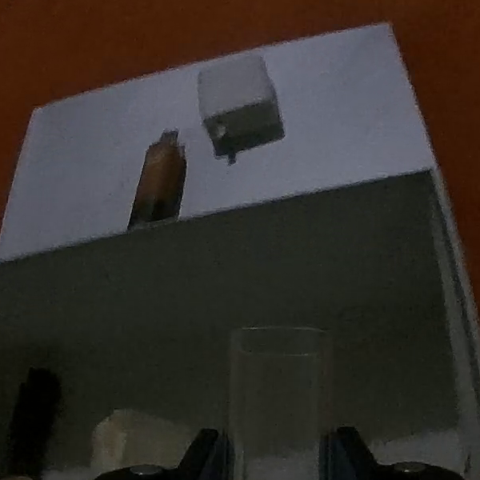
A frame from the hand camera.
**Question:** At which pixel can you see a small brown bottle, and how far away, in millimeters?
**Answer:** (162, 174), 426 mm

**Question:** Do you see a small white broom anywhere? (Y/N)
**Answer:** N.

